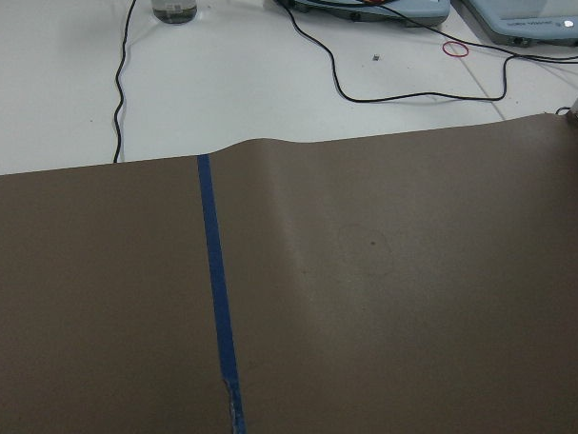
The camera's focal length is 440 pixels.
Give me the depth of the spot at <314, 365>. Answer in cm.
28.2 centimeters
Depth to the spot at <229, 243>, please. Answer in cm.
33.6 centimeters
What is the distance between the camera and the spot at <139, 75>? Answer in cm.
62.4 centimeters
